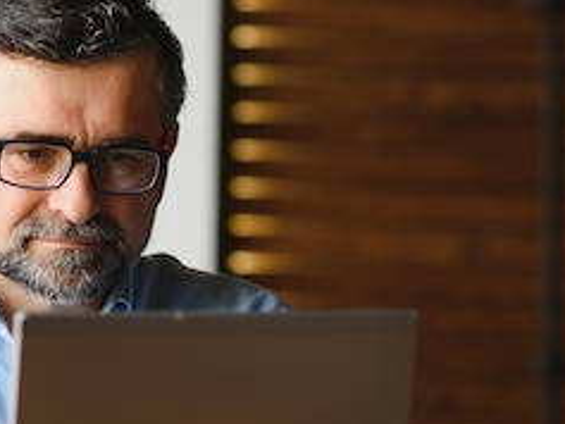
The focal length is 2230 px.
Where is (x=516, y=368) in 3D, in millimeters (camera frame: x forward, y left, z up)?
(5468, -573, -383)

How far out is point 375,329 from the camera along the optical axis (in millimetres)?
1972

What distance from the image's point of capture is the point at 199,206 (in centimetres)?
523

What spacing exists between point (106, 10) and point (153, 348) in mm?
672

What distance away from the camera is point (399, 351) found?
1989 mm

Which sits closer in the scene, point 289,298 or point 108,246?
point 108,246

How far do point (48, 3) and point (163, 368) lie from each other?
2.25 ft

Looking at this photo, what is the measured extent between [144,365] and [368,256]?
359 cm

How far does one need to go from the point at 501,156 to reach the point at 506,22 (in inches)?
12.8

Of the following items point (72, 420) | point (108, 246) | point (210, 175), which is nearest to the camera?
point (72, 420)

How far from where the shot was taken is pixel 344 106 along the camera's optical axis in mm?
5423

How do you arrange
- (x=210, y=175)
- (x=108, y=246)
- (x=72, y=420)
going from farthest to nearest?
(x=210, y=175), (x=108, y=246), (x=72, y=420)

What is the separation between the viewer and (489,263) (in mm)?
5469

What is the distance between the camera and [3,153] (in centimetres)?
237

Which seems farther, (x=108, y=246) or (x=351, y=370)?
(x=108, y=246)

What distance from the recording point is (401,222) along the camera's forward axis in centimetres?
546

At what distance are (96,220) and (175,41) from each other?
0.93ft

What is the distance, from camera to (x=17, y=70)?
2428mm

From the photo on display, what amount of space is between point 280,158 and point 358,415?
3.44 meters

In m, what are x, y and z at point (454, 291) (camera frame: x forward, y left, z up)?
(5.46, -0.42, -0.20)

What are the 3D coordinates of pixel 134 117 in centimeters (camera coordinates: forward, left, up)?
(242, 16, 10)

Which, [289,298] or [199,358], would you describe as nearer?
[199,358]

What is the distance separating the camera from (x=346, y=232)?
17.9 feet
